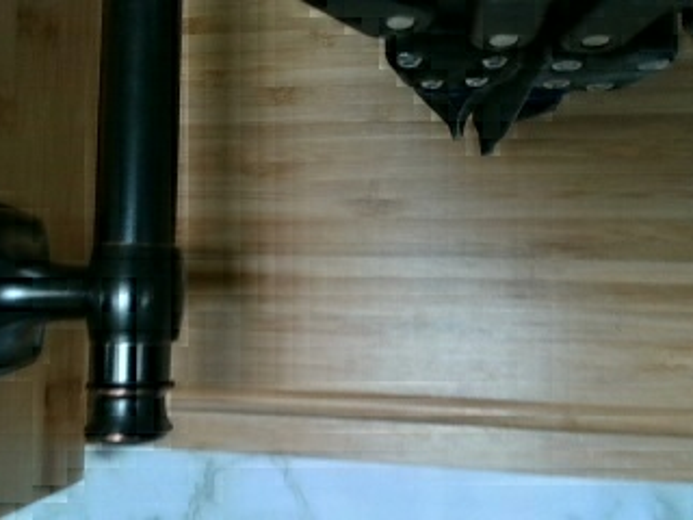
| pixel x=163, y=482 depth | 28.3 centimetres |
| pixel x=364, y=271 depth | 25.5 centimetres |
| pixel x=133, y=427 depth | 19.0 centimetres |
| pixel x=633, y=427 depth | 23.5 centimetres |
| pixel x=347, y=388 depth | 25.5 centimetres |
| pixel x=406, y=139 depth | 25.4 centimetres |
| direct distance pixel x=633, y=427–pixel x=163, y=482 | 18.7 centimetres |
